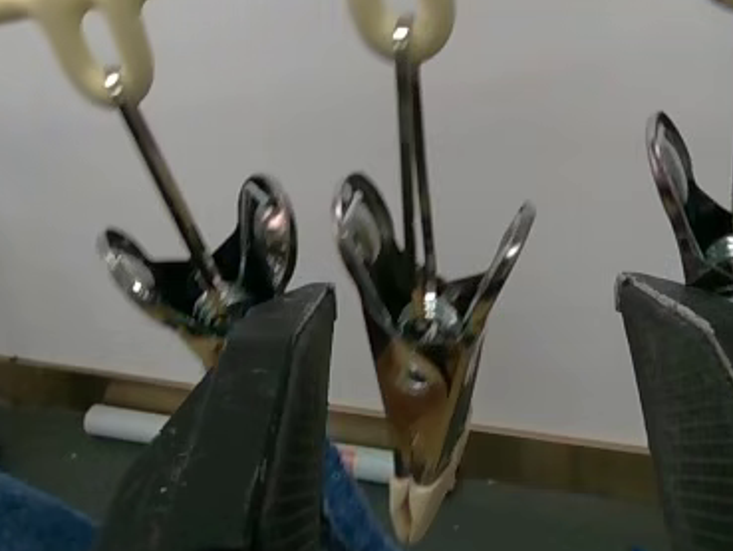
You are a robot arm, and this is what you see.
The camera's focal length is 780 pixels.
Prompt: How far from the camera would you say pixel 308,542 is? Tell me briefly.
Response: From where the picture was taken, pixel 308,542 is about 3.2 inches away.

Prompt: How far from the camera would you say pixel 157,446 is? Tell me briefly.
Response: From where the picture was taken, pixel 157,446 is about 2.8 inches away.

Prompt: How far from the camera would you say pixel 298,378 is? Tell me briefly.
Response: From where the picture was taken, pixel 298,378 is about 3.1 inches away.

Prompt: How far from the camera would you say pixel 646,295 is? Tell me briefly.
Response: From where the picture was taken, pixel 646,295 is about 3.8 inches away.

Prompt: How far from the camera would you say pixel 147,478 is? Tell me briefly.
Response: From where the picture was taken, pixel 147,478 is about 2.7 inches away.

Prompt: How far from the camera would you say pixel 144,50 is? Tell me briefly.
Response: From where the picture was taken, pixel 144,50 is about 7.2 inches away.

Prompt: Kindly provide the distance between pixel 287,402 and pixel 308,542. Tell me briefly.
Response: The Euclidean distance from pixel 287,402 to pixel 308,542 measures 0.6 inches.

